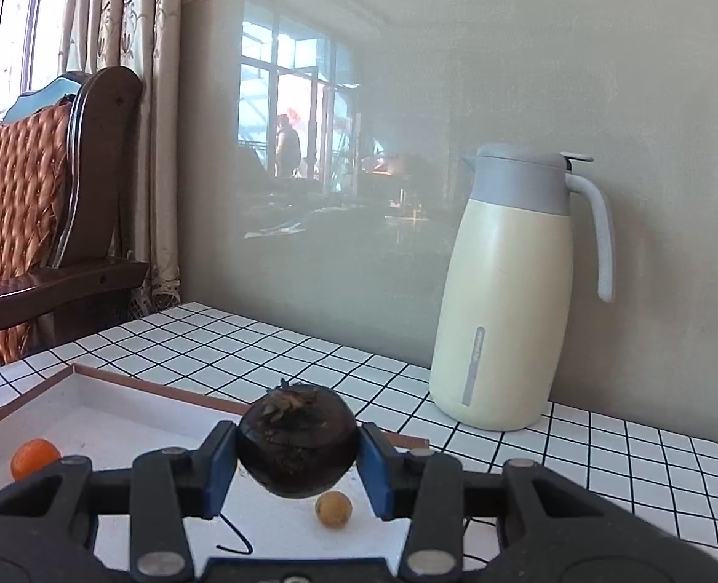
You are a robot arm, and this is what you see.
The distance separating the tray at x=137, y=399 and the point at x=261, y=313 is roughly 363mm.
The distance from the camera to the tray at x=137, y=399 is 369mm.
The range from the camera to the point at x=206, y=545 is 257mm.
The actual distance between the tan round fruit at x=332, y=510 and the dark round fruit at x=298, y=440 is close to 187mm.
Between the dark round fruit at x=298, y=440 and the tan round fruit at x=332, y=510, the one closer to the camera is the dark round fruit.
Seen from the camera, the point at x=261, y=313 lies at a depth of 725mm.
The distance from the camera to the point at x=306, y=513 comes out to 300mm.
